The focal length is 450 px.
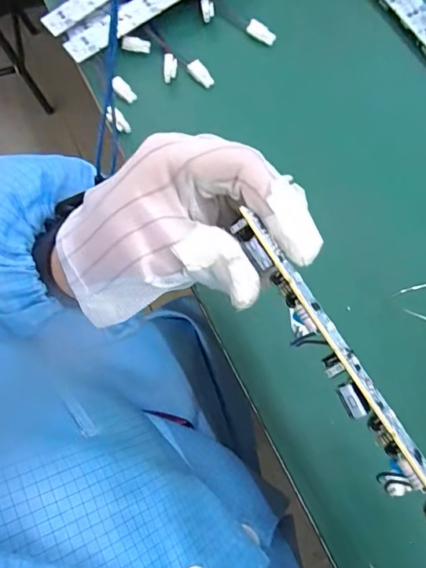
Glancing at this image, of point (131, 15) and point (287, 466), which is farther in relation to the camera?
point (131, 15)

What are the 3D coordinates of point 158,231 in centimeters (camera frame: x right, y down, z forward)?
(-2.2, -2.1, 18.7)

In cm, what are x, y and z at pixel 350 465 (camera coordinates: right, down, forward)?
(8.8, 11.6, 27.8)

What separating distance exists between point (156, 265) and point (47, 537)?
0.120 meters

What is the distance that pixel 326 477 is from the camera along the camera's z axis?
0.279m

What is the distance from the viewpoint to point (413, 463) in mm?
149

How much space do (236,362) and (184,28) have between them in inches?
12.17

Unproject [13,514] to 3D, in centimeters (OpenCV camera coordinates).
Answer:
(-7.9, 9.2, 17.2)

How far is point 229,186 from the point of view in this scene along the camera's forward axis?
0.603 feet

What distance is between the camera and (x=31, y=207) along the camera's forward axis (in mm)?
231

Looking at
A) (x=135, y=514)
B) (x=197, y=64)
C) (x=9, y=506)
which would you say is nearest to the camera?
(x=9, y=506)

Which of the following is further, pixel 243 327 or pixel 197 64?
pixel 197 64

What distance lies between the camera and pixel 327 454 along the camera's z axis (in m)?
0.284

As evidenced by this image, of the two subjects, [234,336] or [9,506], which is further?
[234,336]

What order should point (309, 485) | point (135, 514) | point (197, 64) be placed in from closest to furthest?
point (135, 514), point (309, 485), point (197, 64)

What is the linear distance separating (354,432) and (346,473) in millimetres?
26

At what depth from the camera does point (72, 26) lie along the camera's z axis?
16.54 inches

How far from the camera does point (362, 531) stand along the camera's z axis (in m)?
0.258

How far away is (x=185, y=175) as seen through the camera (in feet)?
0.604

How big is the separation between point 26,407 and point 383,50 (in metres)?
0.411

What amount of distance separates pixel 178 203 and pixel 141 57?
11.16 inches

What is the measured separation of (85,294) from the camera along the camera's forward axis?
21.2 cm

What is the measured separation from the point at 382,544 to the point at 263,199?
0.214 metres
